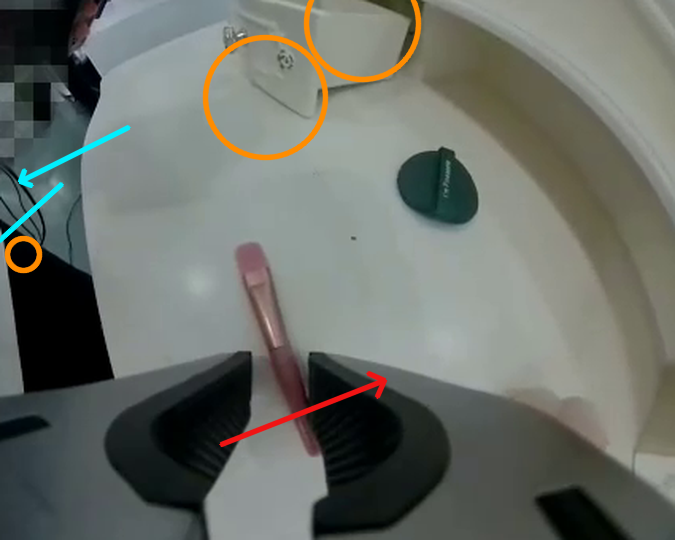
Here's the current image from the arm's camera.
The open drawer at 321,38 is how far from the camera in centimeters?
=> 11.1 cm.
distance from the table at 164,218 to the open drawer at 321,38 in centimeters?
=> 15.9 cm.
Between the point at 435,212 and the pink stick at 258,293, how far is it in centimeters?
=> 10.8 cm.
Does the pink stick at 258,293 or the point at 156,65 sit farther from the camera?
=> The point at 156,65.
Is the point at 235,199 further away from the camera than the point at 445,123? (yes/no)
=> No.
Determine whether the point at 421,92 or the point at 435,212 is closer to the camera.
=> The point at 435,212.
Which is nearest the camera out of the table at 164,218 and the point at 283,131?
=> The table at 164,218.
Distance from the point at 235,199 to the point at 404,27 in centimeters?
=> 19.4 cm.
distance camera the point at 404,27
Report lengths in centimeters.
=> 13.9 cm.
